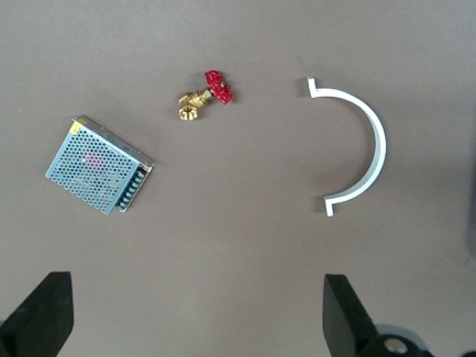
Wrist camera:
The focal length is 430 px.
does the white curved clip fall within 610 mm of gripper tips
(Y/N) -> Y
